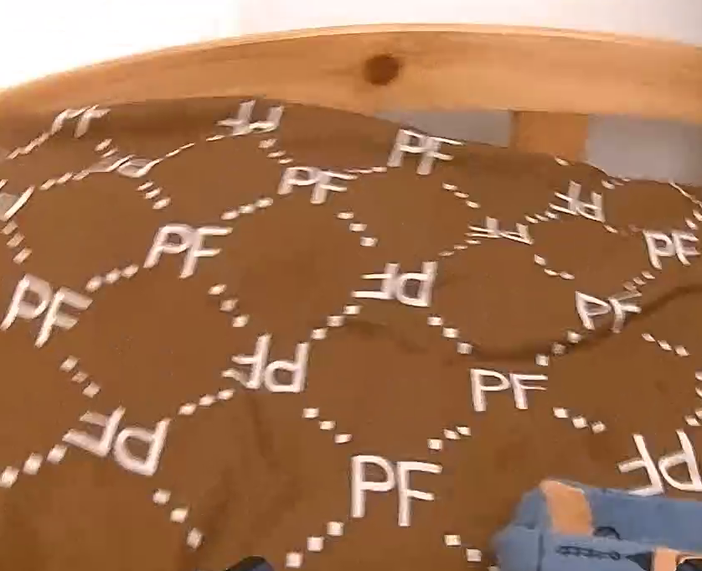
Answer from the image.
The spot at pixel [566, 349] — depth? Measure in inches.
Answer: 10.6 in
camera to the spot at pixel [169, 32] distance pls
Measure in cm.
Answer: 40.3 cm
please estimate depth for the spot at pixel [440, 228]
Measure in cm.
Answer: 31.7 cm
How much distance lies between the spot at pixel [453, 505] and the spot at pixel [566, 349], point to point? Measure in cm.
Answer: 10.1 cm
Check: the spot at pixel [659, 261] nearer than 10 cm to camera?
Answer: no
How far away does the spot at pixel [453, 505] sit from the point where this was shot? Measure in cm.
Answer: 20.6 cm
